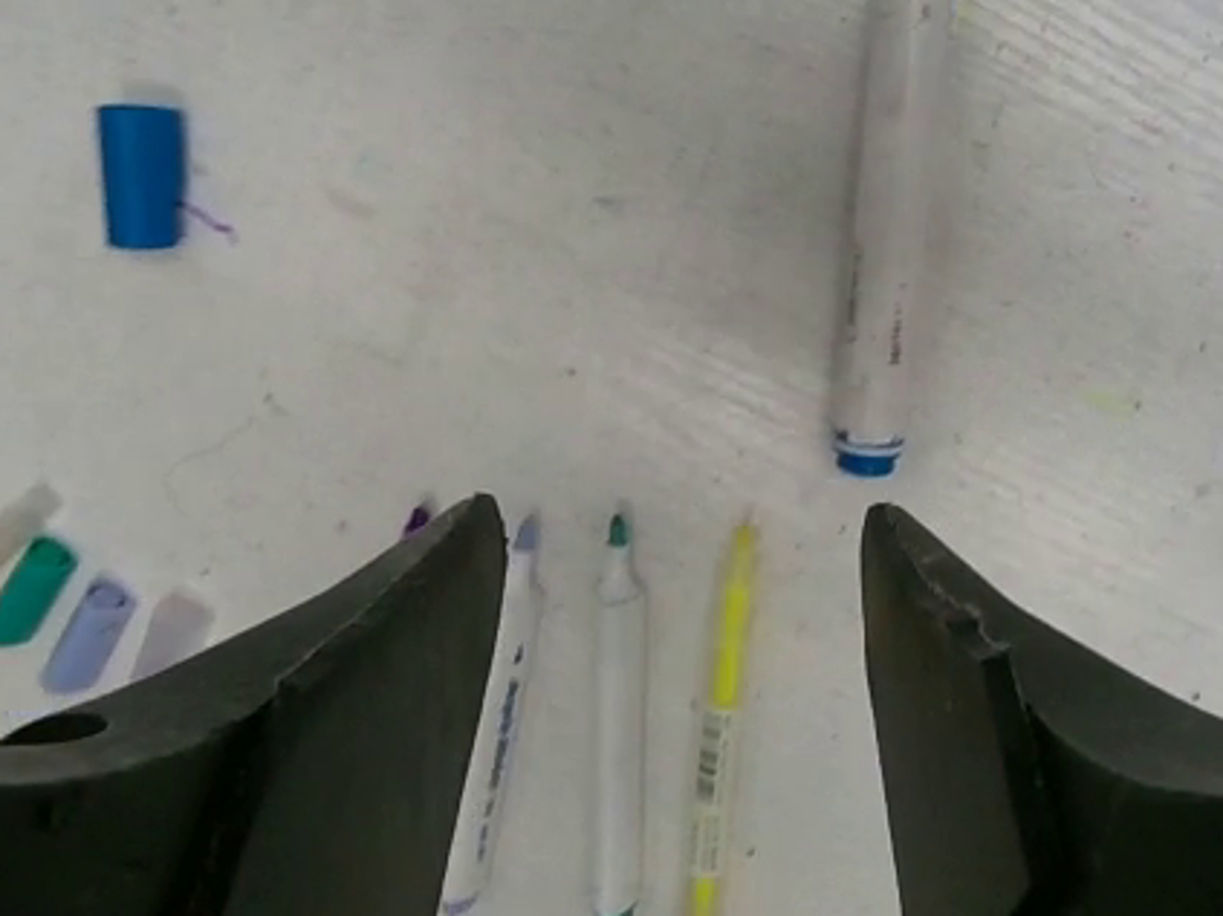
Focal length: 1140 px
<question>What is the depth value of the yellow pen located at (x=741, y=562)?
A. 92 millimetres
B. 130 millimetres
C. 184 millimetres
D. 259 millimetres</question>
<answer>D.</answer>
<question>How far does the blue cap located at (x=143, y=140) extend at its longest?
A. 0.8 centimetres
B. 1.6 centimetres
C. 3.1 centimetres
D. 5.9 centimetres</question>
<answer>C.</answer>
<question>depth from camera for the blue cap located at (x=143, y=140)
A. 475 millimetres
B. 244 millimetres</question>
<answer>B.</answer>
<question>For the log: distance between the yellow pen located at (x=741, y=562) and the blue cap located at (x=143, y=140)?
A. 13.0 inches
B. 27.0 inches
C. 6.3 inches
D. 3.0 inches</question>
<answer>C.</answer>
